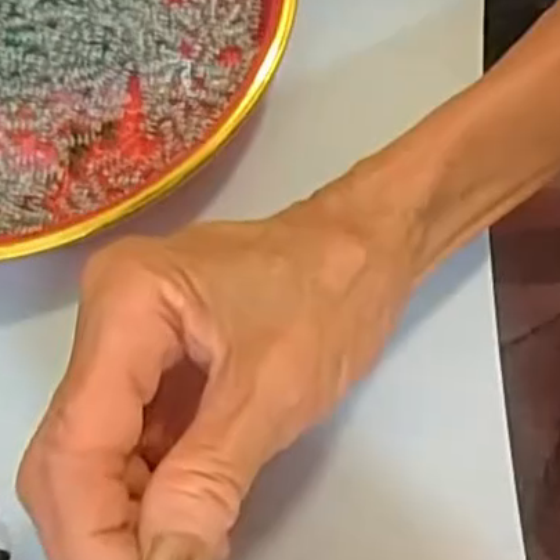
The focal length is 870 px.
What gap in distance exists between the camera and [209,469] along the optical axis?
8.07 inches

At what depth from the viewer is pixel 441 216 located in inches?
10.05

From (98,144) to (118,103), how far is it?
1.8 centimetres

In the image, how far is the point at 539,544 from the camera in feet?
1.360

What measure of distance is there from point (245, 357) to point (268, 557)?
7.8cm

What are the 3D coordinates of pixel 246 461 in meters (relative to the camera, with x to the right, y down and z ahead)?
(-0.008, 0.041, 0.207)

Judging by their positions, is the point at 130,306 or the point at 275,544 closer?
the point at 130,306

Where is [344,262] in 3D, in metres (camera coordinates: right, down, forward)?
(0.016, -0.005, 0.220)

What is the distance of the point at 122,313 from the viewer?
21.1 cm

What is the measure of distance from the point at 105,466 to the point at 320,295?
0.210 feet

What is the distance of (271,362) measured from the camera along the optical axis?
8.23 inches

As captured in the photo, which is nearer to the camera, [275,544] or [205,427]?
[205,427]

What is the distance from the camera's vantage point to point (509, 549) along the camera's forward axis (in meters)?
0.263

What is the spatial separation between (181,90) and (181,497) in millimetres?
167

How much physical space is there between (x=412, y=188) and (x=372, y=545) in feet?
0.342

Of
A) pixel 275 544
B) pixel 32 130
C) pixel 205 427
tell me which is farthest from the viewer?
pixel 32 130

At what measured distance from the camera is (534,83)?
266 mm

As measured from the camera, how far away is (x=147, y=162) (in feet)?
1.017

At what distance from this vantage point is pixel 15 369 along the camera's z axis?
11.52 inches

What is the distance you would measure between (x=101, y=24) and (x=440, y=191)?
0.503 feet

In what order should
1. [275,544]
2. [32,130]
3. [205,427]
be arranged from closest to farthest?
[205,427] → [275,544] → [32,130]

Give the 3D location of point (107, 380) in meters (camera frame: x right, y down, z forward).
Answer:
(-0.041, 0.023, 0.208)

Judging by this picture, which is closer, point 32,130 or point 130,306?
point 130,306
